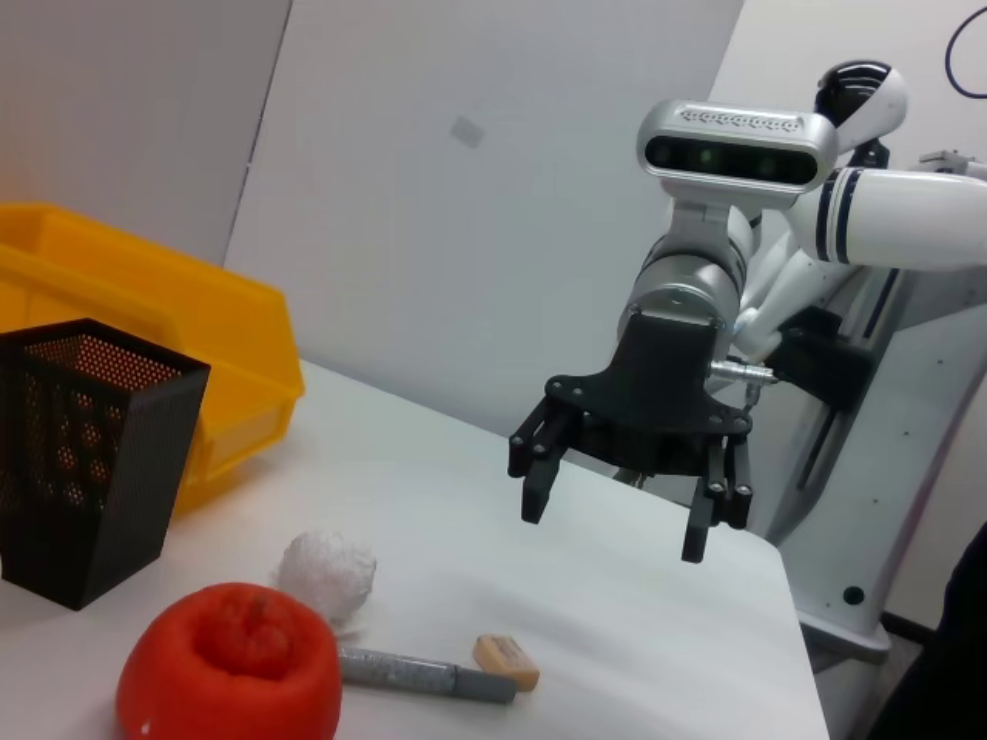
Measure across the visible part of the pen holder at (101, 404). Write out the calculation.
True size ≈ 13.5 cm
Opposite edges: (42, 595), (111, 328)
Size in pixels = √((111 - 42)² + (595 - 328)²) = 276 px
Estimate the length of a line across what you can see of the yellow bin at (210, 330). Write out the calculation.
True size ≈ 23.7 cm
Opposite edges: (33, 205), (271, 443)
Size in pixels = √((271 - 33)² + (443 - 205)²) = 337 px
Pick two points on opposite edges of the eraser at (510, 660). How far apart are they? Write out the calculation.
True size ≈ 3.8 cm
Opposite edges: (476, 641), (539, 677)
Size in pixels = √((539 - 476)² + (677 - 641)²) = 73 px
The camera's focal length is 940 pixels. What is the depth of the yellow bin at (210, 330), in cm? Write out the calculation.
Depth = focal length × true size / size in pixels = 940 × 23.7 / 337 = 66.1 cm
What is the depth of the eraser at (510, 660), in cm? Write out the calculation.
Depth = focal length × true size / size in pixels = 940 × 3.8 / 73 = 48.9 cm
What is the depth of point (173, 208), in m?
0.841
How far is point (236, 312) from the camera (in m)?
0.644
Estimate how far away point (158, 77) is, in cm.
74.4
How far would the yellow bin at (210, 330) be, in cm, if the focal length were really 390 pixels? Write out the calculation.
Depth = focal length × true size / size in pixels = 390 × 23.7 / 337 = 27.4 cm
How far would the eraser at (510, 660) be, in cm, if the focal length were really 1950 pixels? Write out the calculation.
Depth = focal length × true size / size in pixels = 1950 × 3.8 / 73 = 101.5 cm
